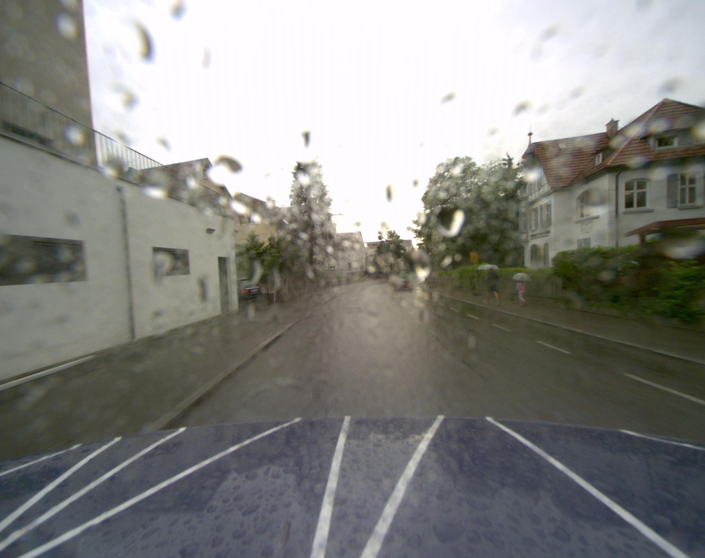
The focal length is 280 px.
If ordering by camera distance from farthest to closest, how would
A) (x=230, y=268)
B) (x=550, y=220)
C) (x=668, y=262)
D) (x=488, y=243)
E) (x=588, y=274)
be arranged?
(x=488, y=243) → (x=550, y=220) → (x=230, y=268) → (x=588, y=274) → (x=668, y=262)

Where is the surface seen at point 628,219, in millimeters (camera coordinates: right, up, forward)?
(17174, 3681, 17451)

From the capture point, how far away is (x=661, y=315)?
685 cm

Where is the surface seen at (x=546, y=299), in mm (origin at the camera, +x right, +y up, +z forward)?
(7747, -841, 11146)

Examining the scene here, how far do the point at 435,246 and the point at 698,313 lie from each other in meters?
30.0

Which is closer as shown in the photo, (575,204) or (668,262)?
(668,262)

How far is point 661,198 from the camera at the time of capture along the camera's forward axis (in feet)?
55.7

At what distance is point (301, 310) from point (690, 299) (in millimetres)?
11732

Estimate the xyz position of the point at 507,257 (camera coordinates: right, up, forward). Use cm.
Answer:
(1871, 259, 3370)

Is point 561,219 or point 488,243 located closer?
point 561,219

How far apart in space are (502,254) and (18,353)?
3810 cm

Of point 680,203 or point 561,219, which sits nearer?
point 680,203

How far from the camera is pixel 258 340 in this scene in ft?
22.3

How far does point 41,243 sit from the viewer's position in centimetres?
430

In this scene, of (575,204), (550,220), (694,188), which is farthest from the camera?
(550,220)

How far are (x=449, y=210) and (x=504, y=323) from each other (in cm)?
2033

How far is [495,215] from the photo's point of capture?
3379 cm

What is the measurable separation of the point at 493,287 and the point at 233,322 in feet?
34.8

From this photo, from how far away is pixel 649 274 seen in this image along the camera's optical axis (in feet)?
27.4

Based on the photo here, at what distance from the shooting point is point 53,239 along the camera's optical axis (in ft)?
14.7

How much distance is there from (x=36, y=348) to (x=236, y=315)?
6847 mm

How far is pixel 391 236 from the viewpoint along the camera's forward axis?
78240 mm

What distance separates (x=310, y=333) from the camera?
7.98 meters
